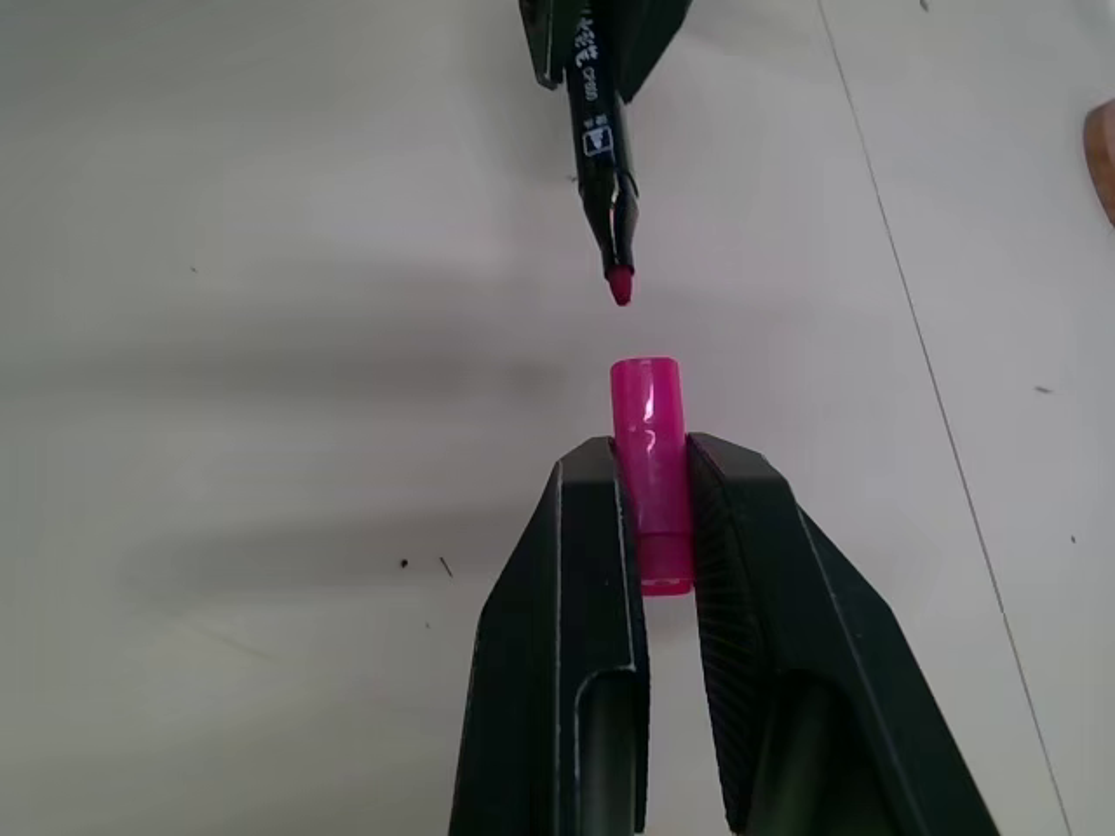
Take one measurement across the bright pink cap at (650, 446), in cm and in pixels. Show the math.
Actual size ~ 3.3 cm
Opposite edges: (643, 357), (664, 595)
Size in the image = sqrt((664 - 643)**2 + (595 - 357)**2) = 239 px
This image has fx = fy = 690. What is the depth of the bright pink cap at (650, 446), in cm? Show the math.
Distance from the camera = focal length * actual size / size in the image = 690 * 3.3 / 239 = 9.5 cm
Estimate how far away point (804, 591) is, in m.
0.065
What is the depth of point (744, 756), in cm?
6.5
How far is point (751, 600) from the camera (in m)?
0.064
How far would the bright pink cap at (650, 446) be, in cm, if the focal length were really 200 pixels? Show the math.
Distance from the camera = focal length * actual size / size in the image = 200 * 3.3 / 239 = 2.8 cm
